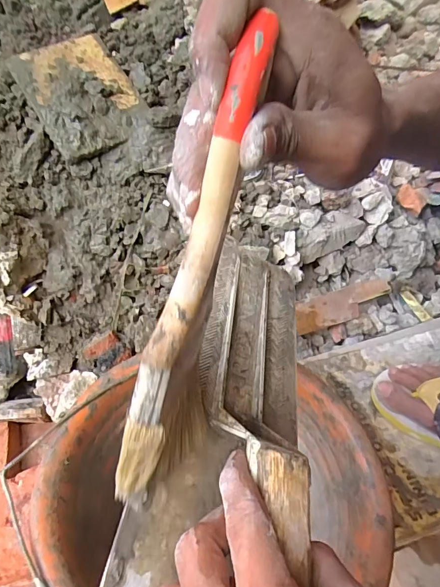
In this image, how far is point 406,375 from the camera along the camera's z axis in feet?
1.612

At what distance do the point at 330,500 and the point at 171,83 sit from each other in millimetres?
576

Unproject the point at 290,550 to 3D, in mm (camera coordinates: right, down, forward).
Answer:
(28, 100, 152)

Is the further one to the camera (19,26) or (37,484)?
(19,26)

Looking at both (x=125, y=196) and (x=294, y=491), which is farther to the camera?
(x=125, y=196)

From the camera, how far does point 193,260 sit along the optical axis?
0.538 feet

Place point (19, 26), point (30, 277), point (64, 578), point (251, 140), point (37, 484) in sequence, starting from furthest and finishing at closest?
point (19, 26)
point (30, 277)
point (37, 484)
point (64, 578)
point (251, 140)

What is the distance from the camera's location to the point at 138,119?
1.865ft

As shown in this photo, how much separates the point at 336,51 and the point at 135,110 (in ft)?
1.614

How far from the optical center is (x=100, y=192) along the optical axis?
0.573m

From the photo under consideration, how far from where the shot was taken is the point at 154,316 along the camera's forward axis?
1.766 ft

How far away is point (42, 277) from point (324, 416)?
39.8 cm

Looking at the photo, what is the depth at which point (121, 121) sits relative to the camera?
565 millimetres

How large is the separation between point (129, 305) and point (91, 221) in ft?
0.420

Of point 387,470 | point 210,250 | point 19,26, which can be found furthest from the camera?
point 19,26

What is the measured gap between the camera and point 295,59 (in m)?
0.151

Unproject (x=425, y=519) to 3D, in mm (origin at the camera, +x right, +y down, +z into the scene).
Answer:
(215, 236, 413)

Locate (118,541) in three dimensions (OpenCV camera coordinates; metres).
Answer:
(-0.047, 0.115, 0.179)

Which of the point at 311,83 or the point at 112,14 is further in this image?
the point at 112,14

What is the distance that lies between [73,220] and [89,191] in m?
0.050

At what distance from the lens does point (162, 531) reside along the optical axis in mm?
190

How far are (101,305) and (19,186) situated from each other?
0.205 metres

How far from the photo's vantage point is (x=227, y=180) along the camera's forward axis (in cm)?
15.1
